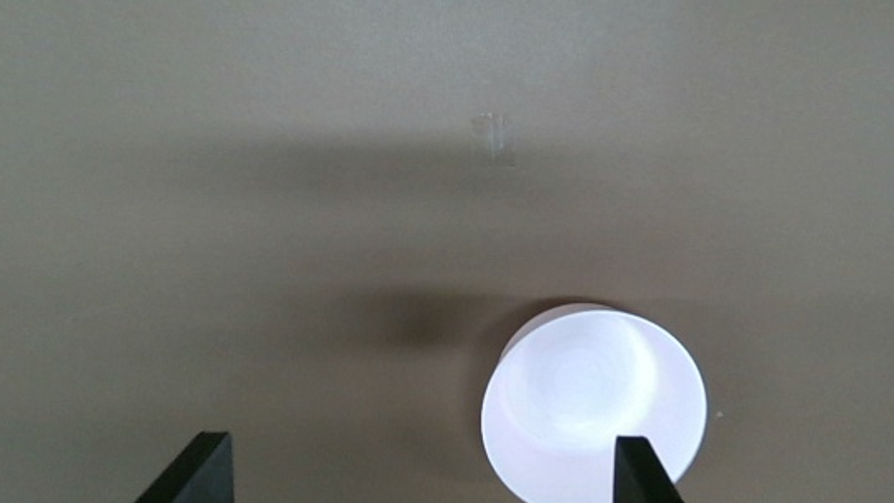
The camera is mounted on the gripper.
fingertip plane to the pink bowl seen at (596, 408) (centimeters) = 21.6
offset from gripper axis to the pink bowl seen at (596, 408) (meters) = right by 0.088, down by 0.080
